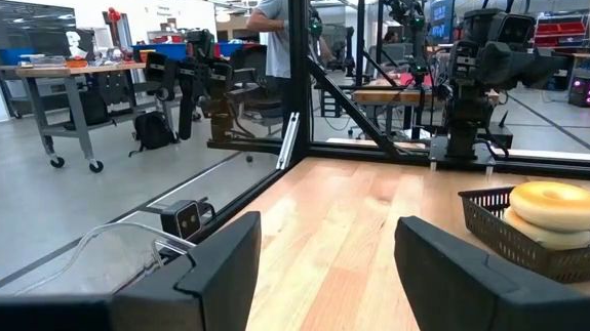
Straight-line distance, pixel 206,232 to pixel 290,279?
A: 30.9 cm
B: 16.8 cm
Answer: B: 16.8 cm
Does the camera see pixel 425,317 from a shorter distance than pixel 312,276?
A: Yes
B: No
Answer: A: Yes
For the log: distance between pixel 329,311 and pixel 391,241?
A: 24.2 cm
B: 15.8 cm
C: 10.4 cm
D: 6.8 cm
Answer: B: 15.8 cm
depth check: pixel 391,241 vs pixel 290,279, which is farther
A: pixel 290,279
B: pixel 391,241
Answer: B: pixel 391,241
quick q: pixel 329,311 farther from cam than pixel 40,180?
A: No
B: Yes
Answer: A: No
